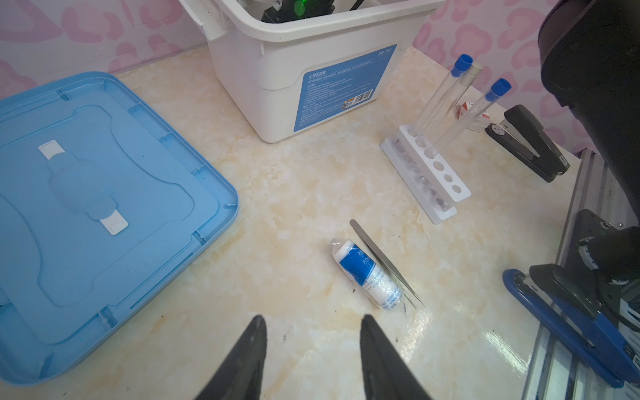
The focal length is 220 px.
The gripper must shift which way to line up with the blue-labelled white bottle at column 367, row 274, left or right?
right

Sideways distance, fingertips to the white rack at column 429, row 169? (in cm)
right 18 cm

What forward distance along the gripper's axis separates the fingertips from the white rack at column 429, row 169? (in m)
0.25 m

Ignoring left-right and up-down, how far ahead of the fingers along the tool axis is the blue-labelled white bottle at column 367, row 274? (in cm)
13 cm

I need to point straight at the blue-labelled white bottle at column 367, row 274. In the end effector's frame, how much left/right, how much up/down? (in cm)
right 7 cm / down 10 cm

